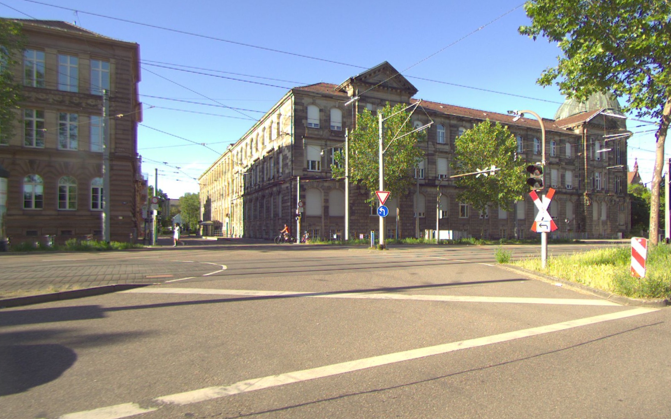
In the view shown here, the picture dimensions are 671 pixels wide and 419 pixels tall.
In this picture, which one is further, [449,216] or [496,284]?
[449,216]

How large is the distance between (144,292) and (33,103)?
33.2m

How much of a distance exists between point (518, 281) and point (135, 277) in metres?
9.12

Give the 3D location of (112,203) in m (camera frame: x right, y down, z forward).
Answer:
(-18.56, -0.50, 34.32)

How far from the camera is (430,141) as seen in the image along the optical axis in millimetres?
50089

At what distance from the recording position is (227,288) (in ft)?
27.1

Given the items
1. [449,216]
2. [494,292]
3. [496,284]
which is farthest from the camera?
[449,216]

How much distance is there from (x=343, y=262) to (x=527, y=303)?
7.12 metres

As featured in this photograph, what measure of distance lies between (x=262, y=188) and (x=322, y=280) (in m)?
44.5

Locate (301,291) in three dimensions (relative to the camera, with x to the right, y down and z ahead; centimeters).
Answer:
(-70, 162, 826)

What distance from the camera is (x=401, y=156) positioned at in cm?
3560

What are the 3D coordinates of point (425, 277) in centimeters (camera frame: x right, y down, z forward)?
(229, 166, 1016)

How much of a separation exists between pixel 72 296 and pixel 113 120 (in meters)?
31.8

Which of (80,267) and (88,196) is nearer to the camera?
(80,267)

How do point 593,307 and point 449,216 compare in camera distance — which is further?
point 449,216

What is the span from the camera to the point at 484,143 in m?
40.5

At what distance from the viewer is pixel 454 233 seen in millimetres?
42061

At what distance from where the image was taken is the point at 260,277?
9876 mm

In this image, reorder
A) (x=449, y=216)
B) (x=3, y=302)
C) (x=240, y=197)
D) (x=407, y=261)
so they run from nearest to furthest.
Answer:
1. (x=3, y=302)
2. (x=407, y=261)
3. (x=449, y=216)
4. (x=240, y=197)

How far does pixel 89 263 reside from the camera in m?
13.2

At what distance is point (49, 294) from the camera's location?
24.3 feet

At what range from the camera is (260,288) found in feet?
27.3

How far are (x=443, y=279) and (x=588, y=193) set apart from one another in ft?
208
